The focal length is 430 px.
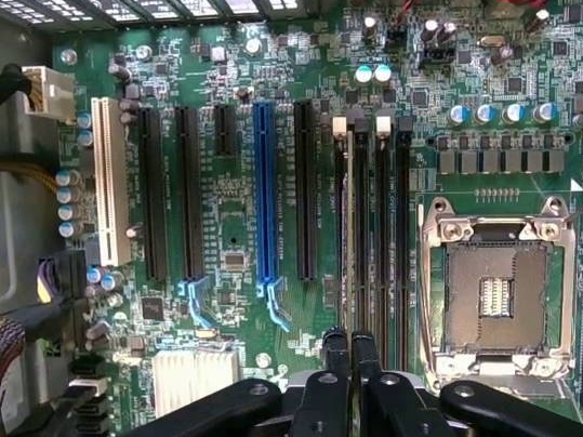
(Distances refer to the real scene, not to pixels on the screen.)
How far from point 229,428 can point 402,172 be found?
0.15 metres

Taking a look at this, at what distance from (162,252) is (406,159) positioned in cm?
13.6

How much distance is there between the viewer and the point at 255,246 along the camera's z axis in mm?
227

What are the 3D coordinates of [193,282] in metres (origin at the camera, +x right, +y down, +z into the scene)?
(-0.051, 0.033, 0.223)

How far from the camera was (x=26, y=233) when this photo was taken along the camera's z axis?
8.71 inches

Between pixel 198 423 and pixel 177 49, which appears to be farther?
pixel 177 49

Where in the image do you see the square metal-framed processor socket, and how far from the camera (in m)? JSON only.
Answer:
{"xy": [495, 290], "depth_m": 0.210}

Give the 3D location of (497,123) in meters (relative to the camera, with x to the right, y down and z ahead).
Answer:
(0.101, -0.047, 0.204)

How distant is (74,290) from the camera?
23.0cm

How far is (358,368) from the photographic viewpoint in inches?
4.79

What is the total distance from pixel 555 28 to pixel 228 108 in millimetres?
164

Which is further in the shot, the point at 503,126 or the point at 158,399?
the point at 158,399

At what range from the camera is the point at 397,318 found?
21.7cm

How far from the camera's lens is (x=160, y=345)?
239 millimetres

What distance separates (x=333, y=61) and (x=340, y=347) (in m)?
0.14

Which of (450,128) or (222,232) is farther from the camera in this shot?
(222,232)

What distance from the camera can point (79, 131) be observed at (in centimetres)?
23.3

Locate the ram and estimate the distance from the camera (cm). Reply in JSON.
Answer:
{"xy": [352, 235], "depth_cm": 21.4}

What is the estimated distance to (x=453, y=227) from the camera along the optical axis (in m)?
0.21
